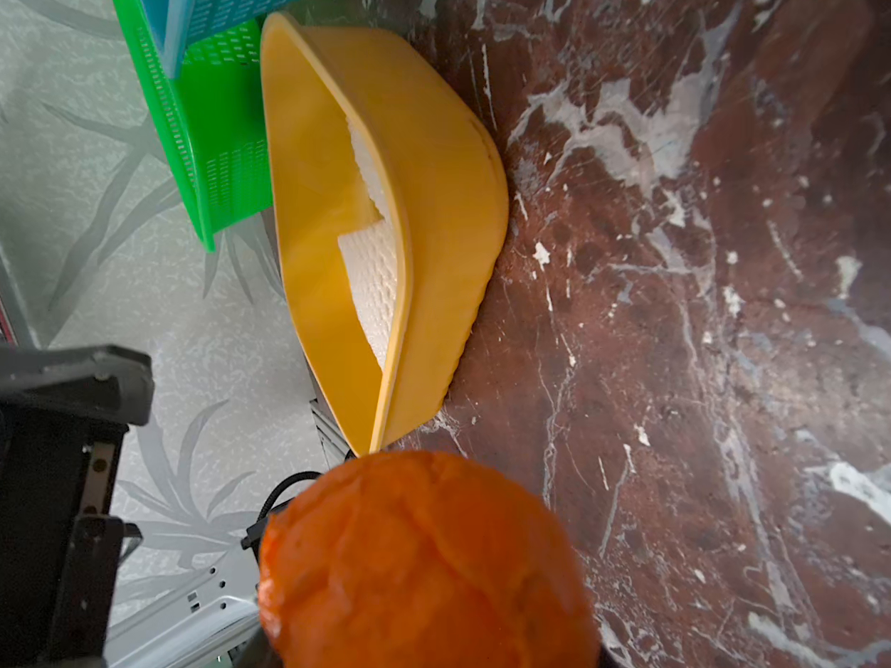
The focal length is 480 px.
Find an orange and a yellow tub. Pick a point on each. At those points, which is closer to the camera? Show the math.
Orange: pixel (429, 608), depth: about 6.4 cm
Yellow tub: pixel (334, 72), depth: about 18.8 cm
Comparison: 6.4 < 18.8
Answer: orange
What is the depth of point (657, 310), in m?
0.169
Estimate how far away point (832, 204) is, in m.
0.117
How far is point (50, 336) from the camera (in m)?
0.668
